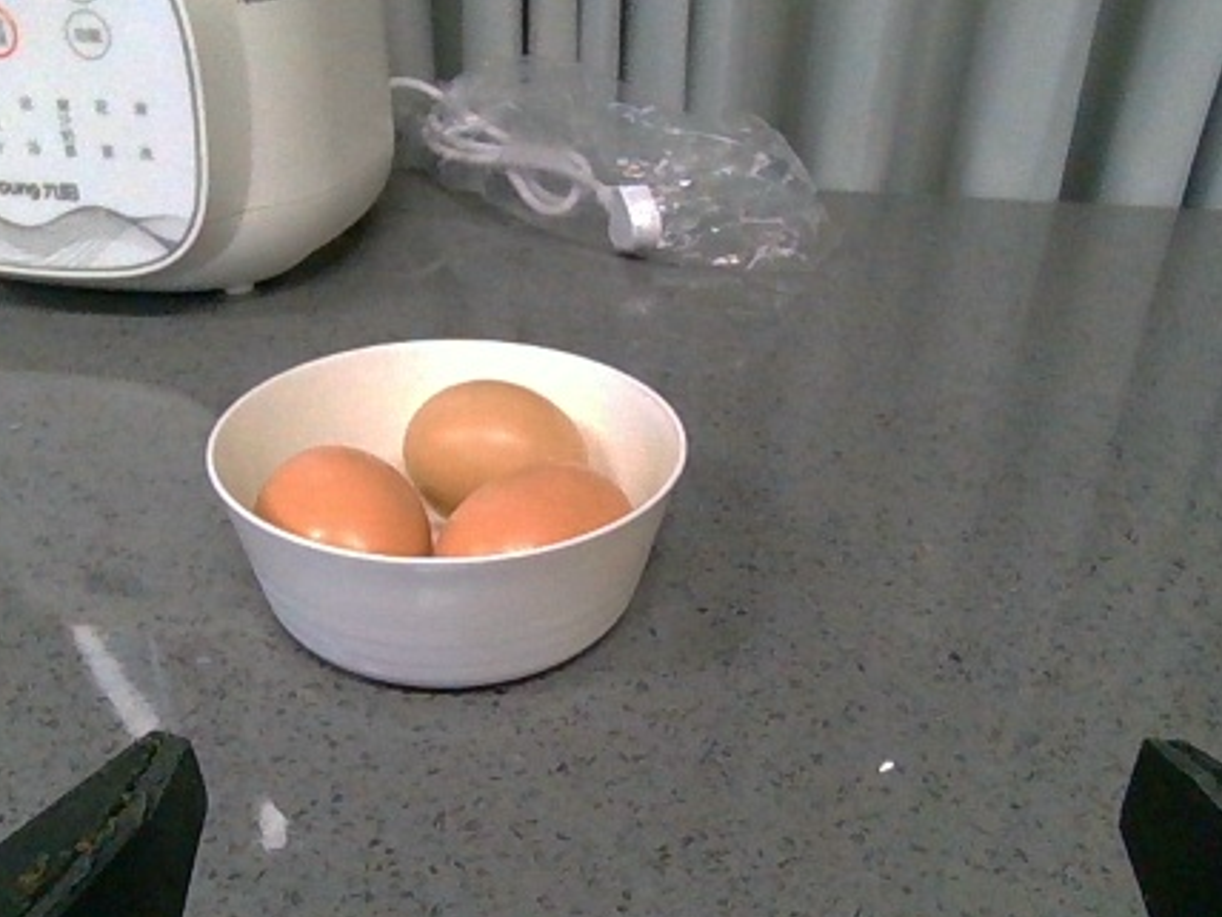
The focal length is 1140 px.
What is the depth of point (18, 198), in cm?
44.0
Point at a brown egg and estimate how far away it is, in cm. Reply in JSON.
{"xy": [341, 498], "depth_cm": 26.9}
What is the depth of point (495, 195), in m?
0.62
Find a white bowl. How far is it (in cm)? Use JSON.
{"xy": [406, 621], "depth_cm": 25.0}
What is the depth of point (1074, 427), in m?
0.41
